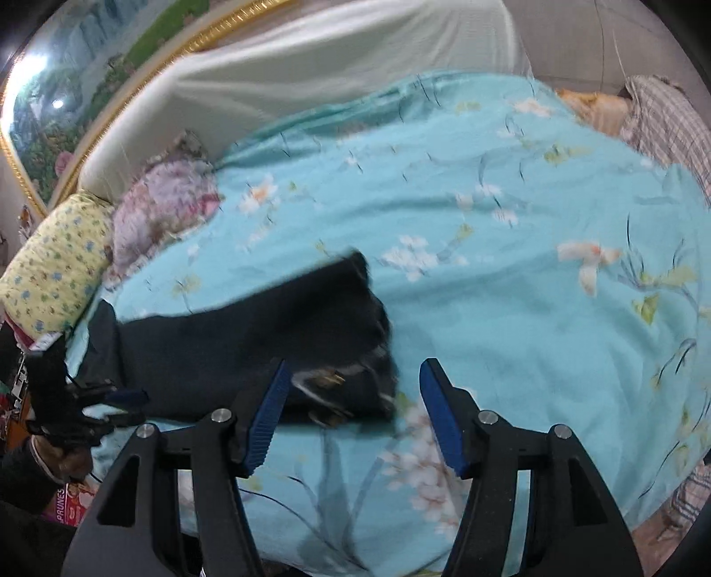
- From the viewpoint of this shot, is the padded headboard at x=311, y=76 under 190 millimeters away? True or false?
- False
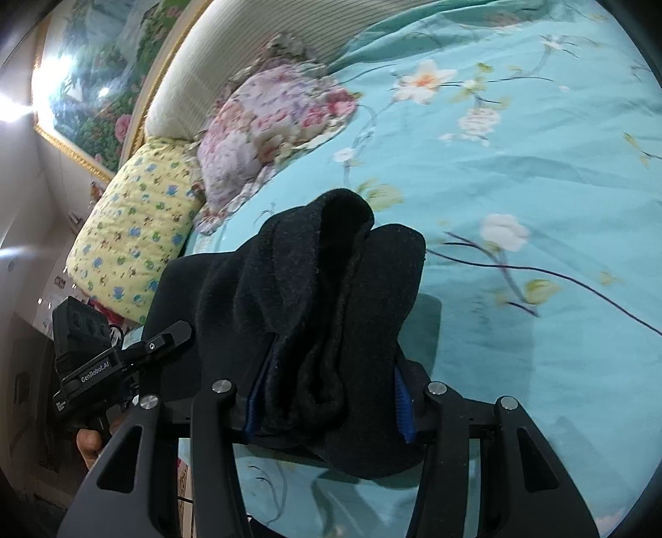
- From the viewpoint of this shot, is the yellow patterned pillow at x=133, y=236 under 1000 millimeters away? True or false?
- True
